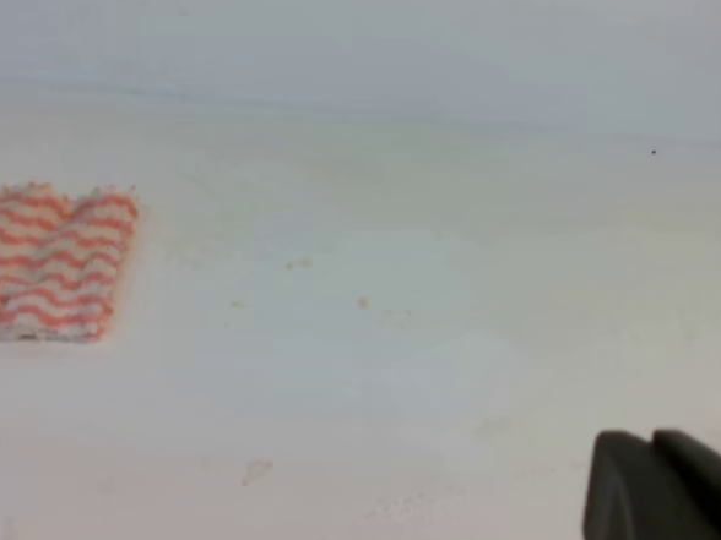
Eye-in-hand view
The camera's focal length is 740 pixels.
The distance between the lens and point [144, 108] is 544 mm.
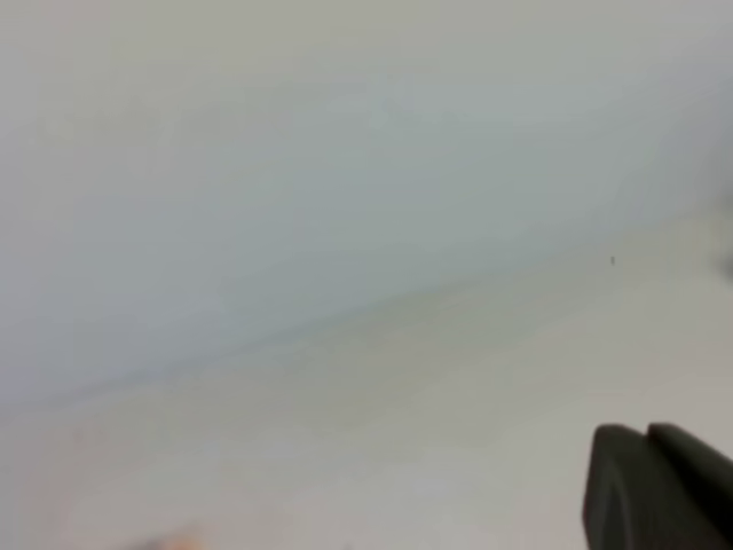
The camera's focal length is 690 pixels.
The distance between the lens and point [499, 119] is 475 mm.
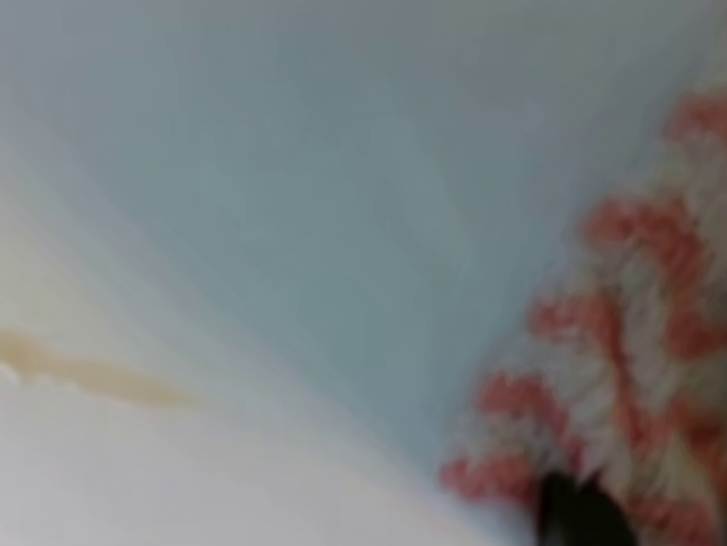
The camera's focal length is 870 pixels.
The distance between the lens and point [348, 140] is 118 mm.
